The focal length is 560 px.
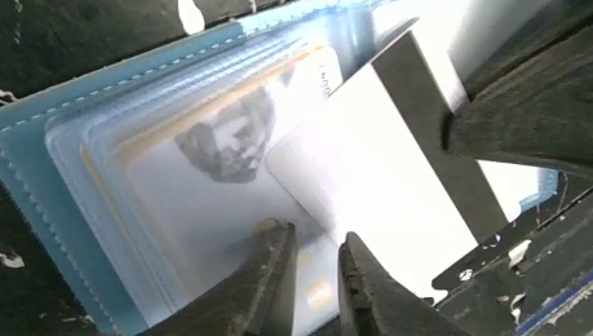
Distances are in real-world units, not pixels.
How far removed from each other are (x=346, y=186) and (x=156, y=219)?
2.02 inches

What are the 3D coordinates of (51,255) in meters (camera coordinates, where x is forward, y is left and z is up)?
(0.133, 0.057, -0.020)

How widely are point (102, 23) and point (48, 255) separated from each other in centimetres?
5.7

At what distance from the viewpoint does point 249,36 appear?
0.13m

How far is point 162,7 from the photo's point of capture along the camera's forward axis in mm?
117

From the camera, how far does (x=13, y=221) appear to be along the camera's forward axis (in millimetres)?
126

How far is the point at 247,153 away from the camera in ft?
0.45

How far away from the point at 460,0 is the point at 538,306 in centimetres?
18.6

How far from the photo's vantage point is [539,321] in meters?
0.28

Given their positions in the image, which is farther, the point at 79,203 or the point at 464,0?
the point at 464,0

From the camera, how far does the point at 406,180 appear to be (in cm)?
16.1

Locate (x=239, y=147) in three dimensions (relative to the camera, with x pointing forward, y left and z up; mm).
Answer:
(137, 14, 5)

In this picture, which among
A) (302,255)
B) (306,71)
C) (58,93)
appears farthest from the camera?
(302,255)

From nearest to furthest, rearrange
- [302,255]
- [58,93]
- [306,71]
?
[58,93], [306,71], [302,255]

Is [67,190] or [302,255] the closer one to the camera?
[67,190]

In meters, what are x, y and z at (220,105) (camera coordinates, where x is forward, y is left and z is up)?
(0.130, 0.017, 0.014)

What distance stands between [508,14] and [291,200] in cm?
8.2

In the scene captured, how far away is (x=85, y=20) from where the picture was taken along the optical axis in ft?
0.37

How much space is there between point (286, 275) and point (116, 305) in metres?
0.05

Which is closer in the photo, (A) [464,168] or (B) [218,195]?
(B) [218,195]

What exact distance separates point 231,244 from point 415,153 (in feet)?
0.19

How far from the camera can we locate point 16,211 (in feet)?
0.41

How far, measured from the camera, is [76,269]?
5.40 inches
